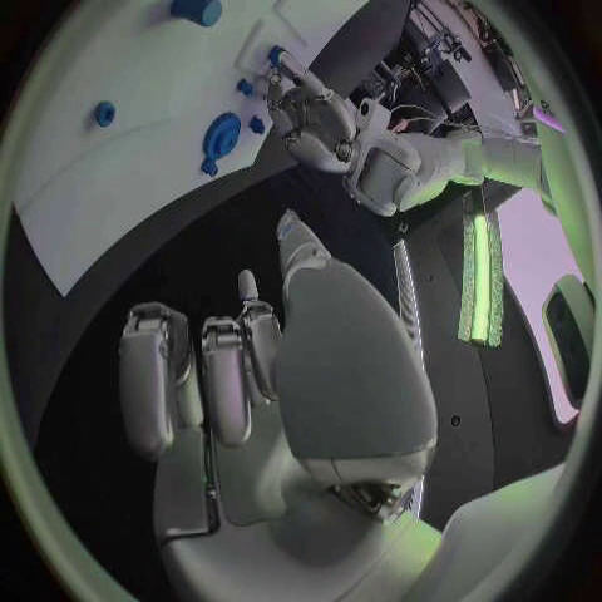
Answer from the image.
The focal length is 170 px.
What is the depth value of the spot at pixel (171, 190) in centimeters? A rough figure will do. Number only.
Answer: 17
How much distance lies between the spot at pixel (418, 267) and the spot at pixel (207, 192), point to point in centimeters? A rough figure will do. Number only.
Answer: 214
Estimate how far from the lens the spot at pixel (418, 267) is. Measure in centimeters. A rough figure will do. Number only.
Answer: 168
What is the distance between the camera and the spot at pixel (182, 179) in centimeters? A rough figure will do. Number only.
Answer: 18
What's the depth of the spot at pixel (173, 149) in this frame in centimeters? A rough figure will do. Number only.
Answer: 13
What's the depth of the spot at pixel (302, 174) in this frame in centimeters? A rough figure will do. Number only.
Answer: 137
